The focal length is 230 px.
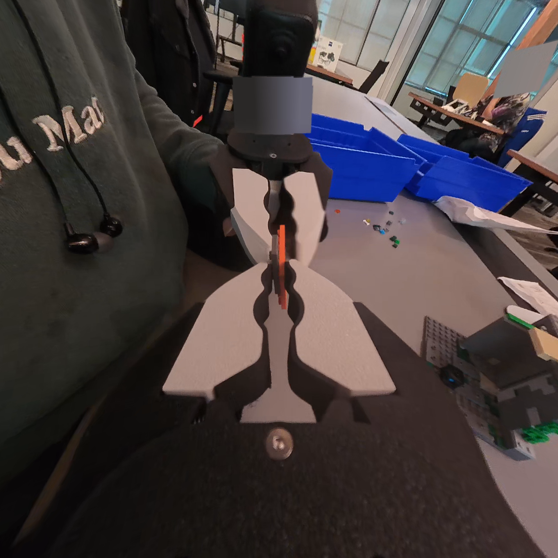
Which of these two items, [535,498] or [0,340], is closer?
[0,340]

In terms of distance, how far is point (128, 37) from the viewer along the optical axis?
34.43 inches

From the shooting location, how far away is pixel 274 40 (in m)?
0.147

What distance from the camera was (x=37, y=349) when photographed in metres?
0.115

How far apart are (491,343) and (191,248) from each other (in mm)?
372

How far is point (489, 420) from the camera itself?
0.236 m

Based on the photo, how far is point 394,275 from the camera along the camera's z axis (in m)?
0.372

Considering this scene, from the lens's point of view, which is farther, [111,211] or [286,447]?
[111,211]

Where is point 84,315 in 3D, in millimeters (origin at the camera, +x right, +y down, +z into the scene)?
(-115, 22, 138)

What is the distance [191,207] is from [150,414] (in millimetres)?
292

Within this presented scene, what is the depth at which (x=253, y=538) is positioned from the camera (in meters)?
0.038

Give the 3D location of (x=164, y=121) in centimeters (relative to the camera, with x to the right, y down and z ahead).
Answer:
(-12.9, -17.7, 26.3)

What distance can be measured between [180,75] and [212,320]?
130.1 centimetres

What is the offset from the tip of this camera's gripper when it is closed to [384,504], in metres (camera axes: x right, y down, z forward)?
(0.019, 0.049, -0.103)

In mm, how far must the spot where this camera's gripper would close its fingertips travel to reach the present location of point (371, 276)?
253

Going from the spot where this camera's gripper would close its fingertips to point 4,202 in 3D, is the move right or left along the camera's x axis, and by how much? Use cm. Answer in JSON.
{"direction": "left", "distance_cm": 11.2}

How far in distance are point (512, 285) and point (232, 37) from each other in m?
6.634

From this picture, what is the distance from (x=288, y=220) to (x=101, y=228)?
0.395ft

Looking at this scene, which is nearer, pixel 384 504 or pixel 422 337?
pixel 384 504

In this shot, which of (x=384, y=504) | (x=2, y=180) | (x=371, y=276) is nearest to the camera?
(x=384, y=504)

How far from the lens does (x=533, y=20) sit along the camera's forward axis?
4780mm

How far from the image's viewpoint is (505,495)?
19.8 cm

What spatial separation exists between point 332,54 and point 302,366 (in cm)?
324.5

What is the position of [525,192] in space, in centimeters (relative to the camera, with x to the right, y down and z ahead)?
(199.4, -70.2, 189.3)

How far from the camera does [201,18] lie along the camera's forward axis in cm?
110.6

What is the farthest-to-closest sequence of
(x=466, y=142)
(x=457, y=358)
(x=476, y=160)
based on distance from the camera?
(x=466, y=142) > (x=476, y=160) > (x=457, y=358)

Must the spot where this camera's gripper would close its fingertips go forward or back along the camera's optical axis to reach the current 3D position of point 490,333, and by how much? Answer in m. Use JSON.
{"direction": "forward", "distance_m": 0.120}
